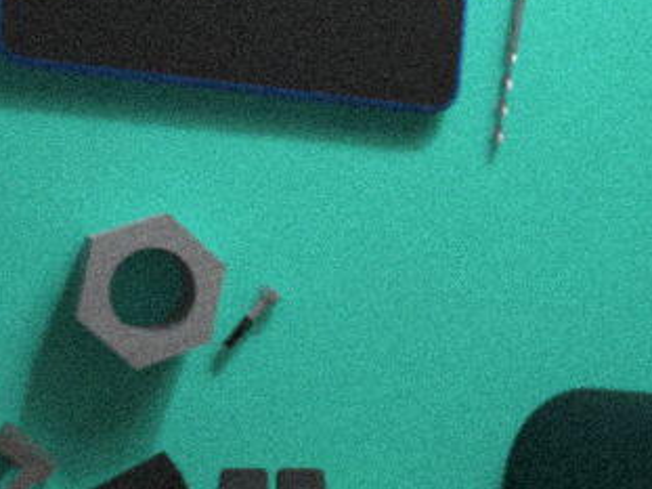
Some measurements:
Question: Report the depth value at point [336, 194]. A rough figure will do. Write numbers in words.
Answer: Thirty-two centimetres.

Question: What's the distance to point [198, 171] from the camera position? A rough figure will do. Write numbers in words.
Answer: Thirty centimetres.

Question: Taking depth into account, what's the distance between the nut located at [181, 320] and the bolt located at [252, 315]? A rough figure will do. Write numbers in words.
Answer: Three centimetres.

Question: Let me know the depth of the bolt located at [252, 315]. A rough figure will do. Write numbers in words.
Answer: Thirty-one centimetres.

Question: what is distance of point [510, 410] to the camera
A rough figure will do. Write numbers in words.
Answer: Thirty-four centimetres.

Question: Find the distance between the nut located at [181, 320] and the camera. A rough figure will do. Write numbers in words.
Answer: Twenty-nine centimetres.

